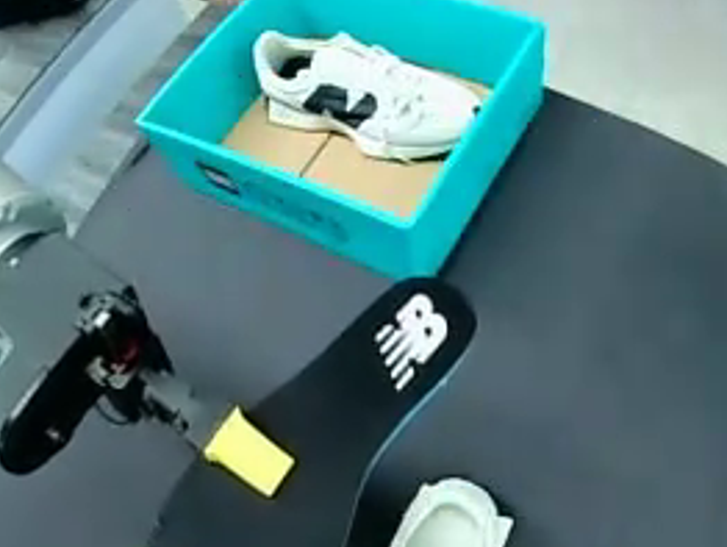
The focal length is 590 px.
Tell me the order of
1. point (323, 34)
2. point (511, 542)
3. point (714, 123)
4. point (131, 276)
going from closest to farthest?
point (511, 542)
point (131, 276)
point (323, 34)
point (714, 123)

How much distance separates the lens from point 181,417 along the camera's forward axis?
258mm

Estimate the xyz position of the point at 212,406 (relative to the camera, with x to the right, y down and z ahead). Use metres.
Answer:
(-0.071, 0.060, 0.259)

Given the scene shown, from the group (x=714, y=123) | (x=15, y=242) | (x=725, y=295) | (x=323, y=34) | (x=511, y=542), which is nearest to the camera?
(x=15, y=242)

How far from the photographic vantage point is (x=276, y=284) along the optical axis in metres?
0.66

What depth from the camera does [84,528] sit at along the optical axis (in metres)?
0.59

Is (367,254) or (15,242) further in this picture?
(367,254)

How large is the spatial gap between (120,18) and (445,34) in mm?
826

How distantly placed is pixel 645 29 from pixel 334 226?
1.76 metres

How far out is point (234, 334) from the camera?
647mm

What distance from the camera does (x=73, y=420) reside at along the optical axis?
10.89 inches

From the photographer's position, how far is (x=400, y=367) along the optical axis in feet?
1.01

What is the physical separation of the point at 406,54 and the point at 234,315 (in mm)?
406

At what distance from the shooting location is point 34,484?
0.63 m

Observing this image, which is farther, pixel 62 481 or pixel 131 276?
pixel 131 276

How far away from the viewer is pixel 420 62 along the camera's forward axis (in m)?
0.74

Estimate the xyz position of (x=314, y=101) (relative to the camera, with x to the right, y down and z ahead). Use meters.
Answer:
(-0.059, -0.207, 0.676)

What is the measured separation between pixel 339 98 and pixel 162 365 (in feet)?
1.53

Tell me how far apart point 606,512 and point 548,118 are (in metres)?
0.46

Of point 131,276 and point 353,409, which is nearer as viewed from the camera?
point 353,409

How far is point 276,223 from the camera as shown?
685 millimetres

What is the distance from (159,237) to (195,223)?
54mm

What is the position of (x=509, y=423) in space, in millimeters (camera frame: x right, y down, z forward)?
(142, 144, 540)
